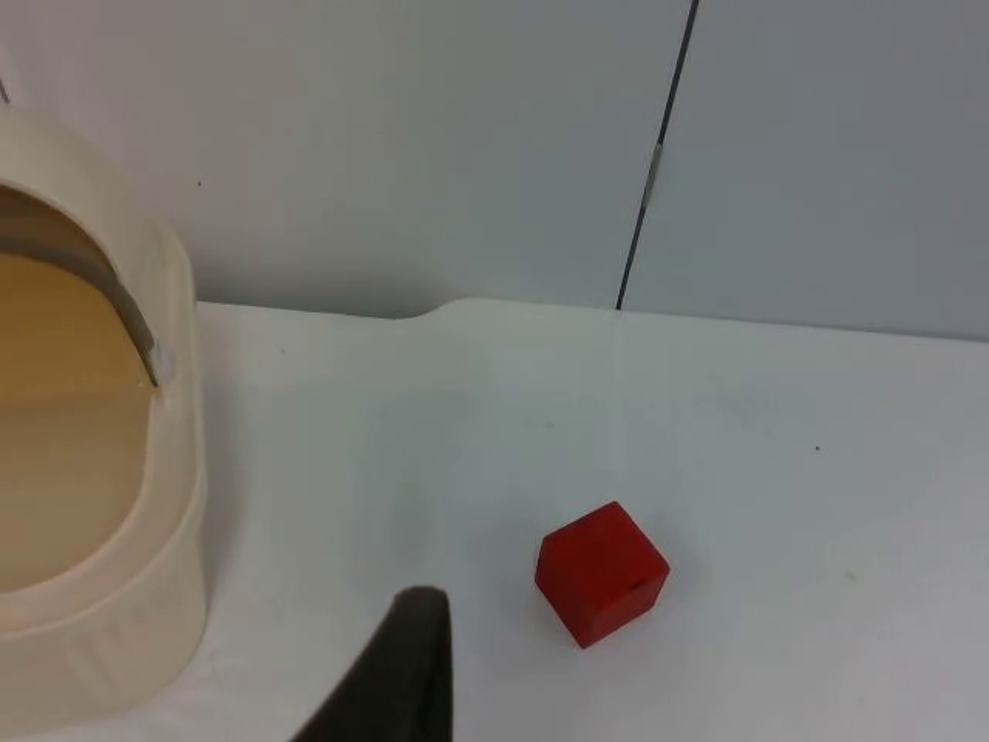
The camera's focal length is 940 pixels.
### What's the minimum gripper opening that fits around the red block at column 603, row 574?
about 6.8 cm

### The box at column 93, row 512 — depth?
about 55.2 cm

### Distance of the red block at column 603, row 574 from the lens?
about 49.9 cm

